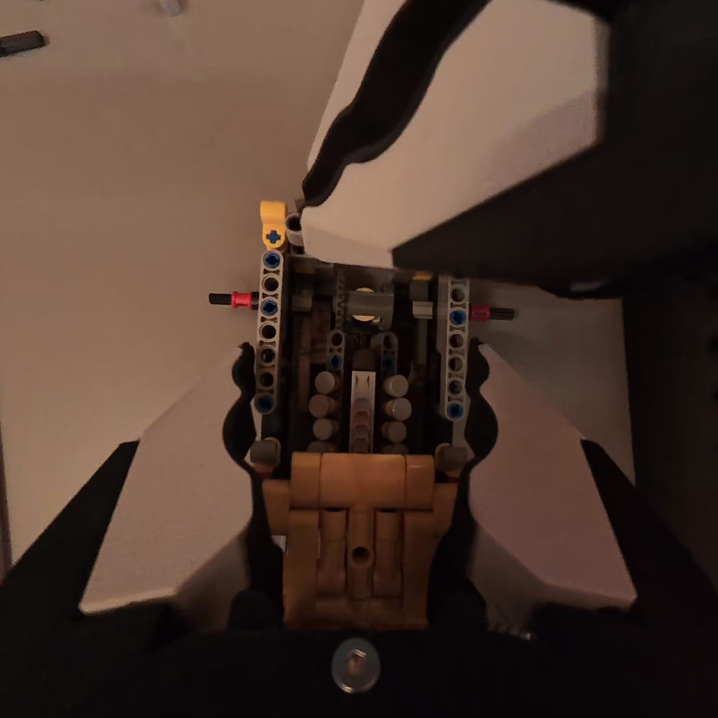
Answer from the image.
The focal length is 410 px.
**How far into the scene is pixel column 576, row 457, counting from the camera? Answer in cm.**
Approximately 8.3 centimeters.

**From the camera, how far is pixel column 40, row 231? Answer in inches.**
Approximately 7.0 inches.

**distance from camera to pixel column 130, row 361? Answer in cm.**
Approximately 17.5 centimeters.

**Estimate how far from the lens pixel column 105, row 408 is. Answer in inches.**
Approximately 6.8 inches.

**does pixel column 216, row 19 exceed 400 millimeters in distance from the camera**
No.

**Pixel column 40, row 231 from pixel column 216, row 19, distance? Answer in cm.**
Approximately 11.9 centimeters.

